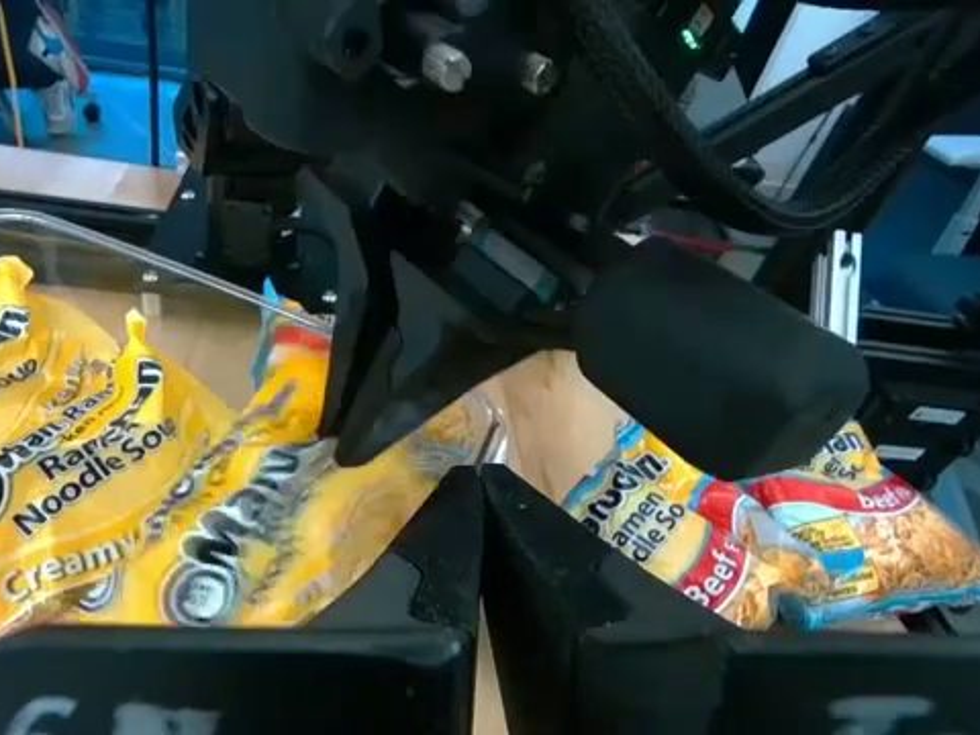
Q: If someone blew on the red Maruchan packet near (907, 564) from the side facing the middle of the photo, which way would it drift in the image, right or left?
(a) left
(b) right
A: b
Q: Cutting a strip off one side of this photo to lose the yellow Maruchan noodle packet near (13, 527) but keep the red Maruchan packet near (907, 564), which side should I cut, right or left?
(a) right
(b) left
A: b
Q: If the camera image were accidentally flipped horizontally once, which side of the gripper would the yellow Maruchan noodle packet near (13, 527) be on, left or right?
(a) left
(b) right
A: b
